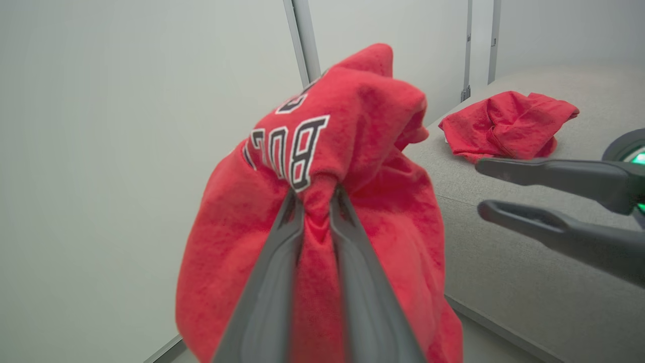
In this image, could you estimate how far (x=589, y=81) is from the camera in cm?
67.6

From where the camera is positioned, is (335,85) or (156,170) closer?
(335,85)

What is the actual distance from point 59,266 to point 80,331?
0.503 ft

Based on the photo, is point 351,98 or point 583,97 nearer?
point 351,98

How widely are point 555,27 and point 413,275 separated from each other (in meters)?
1.46

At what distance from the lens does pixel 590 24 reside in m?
0.89

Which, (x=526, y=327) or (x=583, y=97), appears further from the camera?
(x=583, y=97)

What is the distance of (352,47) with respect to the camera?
2.541 feet

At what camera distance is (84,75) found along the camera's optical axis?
388 mm

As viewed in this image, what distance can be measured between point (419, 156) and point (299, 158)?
0.51 meters

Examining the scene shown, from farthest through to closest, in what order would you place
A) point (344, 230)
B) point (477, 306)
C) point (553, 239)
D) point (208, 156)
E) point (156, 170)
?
point (208, 156), point (156, 170), point (477, 306), point (553, 239), point (344, 230)

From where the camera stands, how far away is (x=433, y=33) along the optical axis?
1068 millimetres

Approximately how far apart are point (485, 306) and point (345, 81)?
513 mm

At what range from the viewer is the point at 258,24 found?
1.846ft

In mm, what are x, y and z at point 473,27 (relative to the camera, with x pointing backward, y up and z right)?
(-1252, 763, 785)

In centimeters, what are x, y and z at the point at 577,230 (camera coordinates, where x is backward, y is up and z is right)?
(-9.1, -2.2, 9.8)

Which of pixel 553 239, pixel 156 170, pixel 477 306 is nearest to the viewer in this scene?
pixel 553 239

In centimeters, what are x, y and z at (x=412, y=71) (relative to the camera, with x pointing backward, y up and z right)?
(-103.9, 43.3, 38.1)

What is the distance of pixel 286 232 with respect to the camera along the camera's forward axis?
74 mm

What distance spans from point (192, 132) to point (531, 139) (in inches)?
24.98

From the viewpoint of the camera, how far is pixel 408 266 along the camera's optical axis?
0.09 m

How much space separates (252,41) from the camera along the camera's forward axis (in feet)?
1.85
